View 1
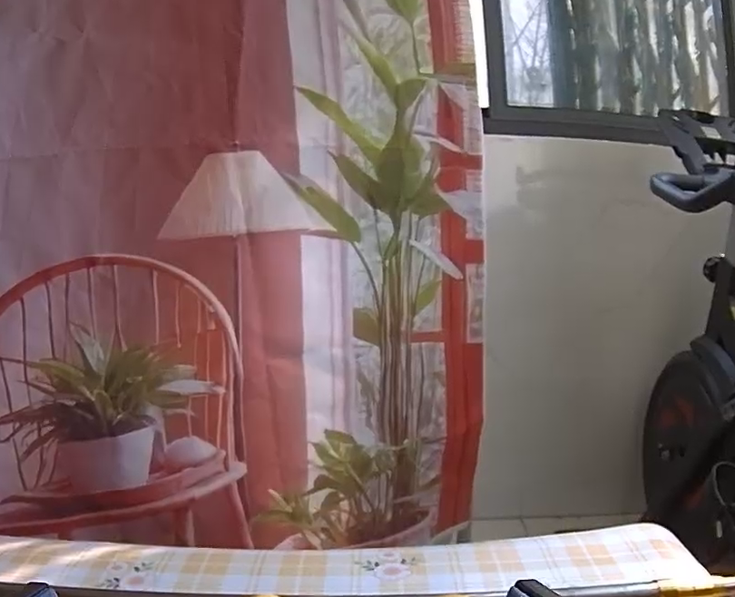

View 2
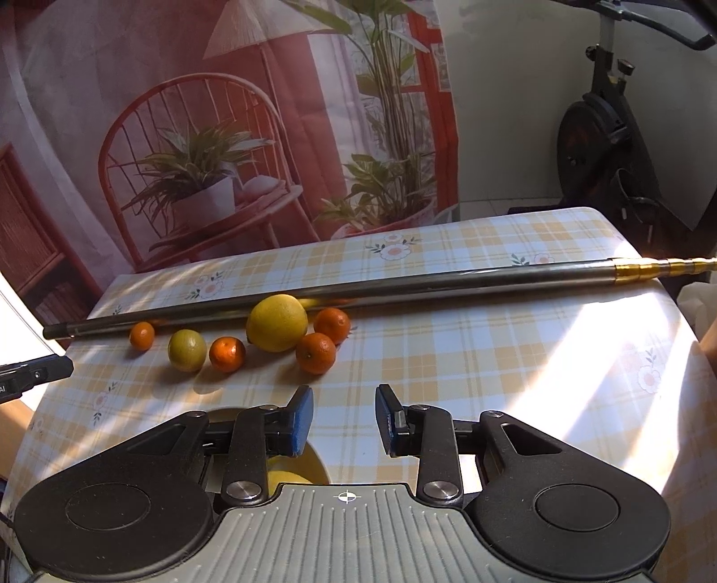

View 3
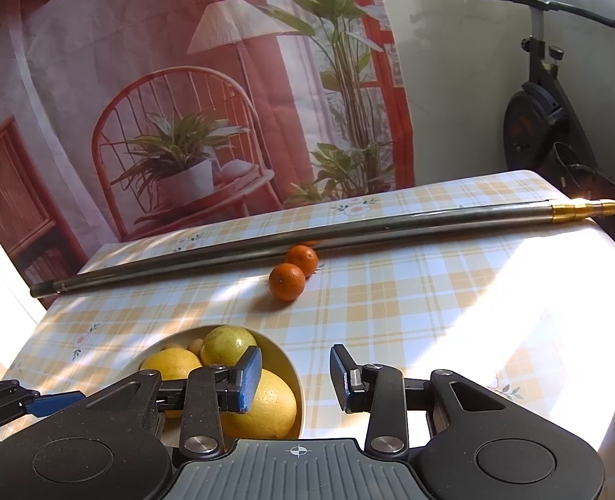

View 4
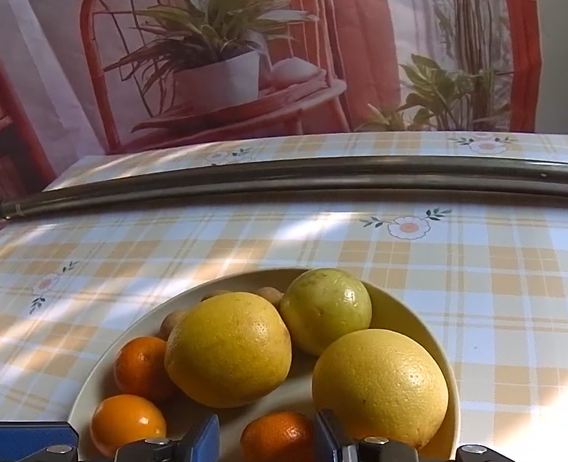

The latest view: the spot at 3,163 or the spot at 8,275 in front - The spot at 8,275
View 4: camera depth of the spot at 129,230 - 419 mm
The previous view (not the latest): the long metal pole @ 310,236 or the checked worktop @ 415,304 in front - The checked worktop
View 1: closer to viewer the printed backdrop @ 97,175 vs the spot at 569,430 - The printed backdrop @ 97,175
